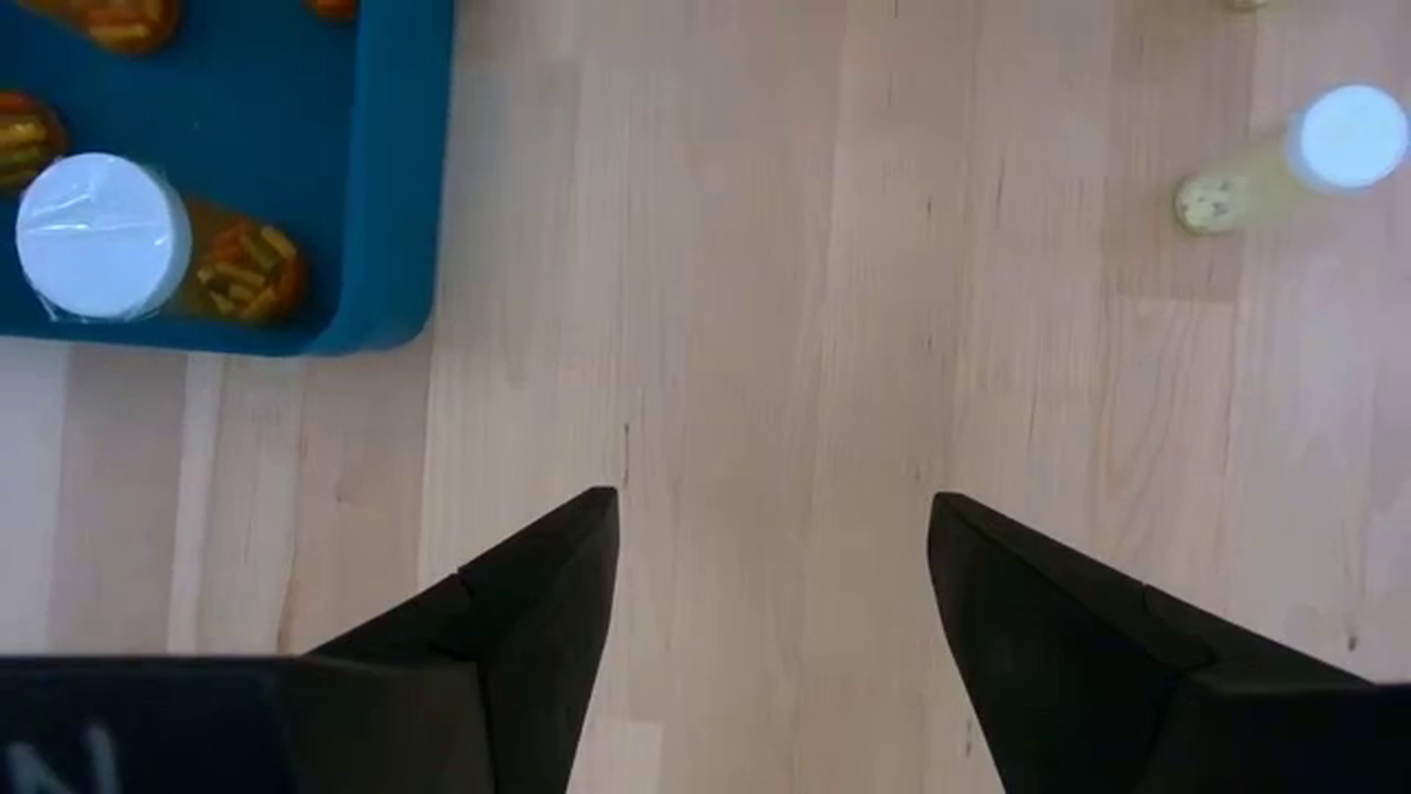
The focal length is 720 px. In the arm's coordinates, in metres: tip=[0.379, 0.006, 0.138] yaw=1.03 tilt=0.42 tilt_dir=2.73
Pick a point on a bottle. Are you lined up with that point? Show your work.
Bottle: at (139, 252)
Spot straight below the gripper: (766, 488)
Error right in the picture ≈ -0.173 m
Error up in the picture ≈ 0.067 m
Picture right, in the arm's axes = (cos(yaw), sin(yaw)) = (cos(1.03), sin(1.03)) = (0.515, 0.857)
Picture up, in the arm's axes = (-sin(yaw), cos(yaw)) = (-0.857, 0.515)
Move = error right × picture right + error up × picture up = -0.173 × (0.515, 0.857) + 0.067 × (-0.857, 0.515) = (-0.147, -0.114) m
New position = tip + move = (0.379, 0.006) + (-0.147, -0.114) = (0.232, -0.108) m
Distance to move = √((-0.147)² + (-0.114)²) = 0.186 m
Lined up (within 0.02 m)? 0.186 ≥ 0.02, so no
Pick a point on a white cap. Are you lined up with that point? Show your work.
White cap: at (100, 228)
Spot straight below the gripper: (766, 488)
Error right in the picture ≈ -0.184 m
Error up in the picture ≈ 0.074 m
Picture right, in the arm's axes = (cos(yaw), sin(yaw)) = (cos(1.03), sin(1.03)) = (0.515, 0.857)
Picture up, in the arm's axes = (-sin(yaw), cos(yaw)) = (-0.857, 0.515)
Move = error right × picture right + error up × picture up = -0.184 × (0.515, 0.857) + 0.074 × (-0.857, 0.515) = (-0.158, -0.120) m
New position = tip + move = (0.379, 0.006) + (-0.158, -0.120) = (0.221, -0.114) m
Distance to move = √((-0.158)² + (-0.120)²) = 0.198 m
Lined up (within 0.02 m)? 0.198 ≥ 0.02, so no
